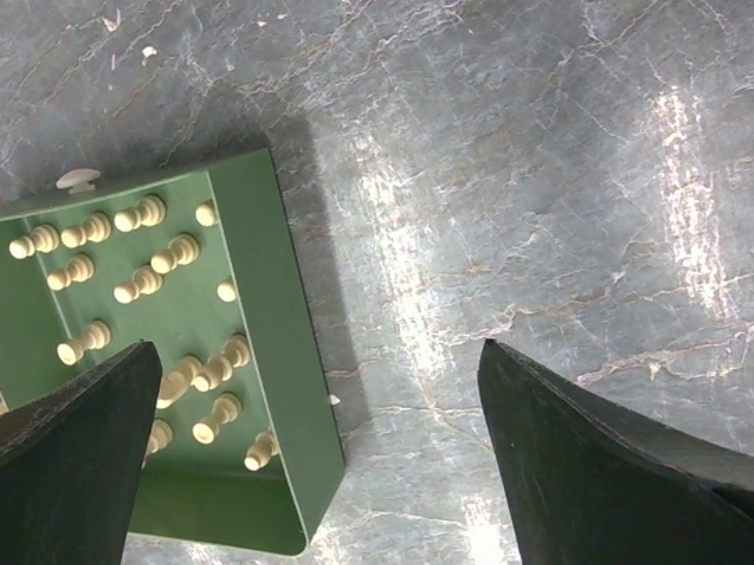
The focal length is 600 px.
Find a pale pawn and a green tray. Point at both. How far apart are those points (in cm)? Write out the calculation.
Pale pawn: pixel (227, 406), depth ≈ 35.0 cm
Green tray: pixel (215, 503), depth ≈ 35.3 cm
Offset across the image ≈ 5.9 cm
Depth offset = 35.3 − 35.0 = 0.3 cm
Distance = √(offset across the image² + depth offset²) = √(5.9² + 0.3²) = 5.9 cm
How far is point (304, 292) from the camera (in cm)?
31.2
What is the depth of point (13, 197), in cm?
36.9
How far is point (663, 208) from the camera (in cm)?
23.5
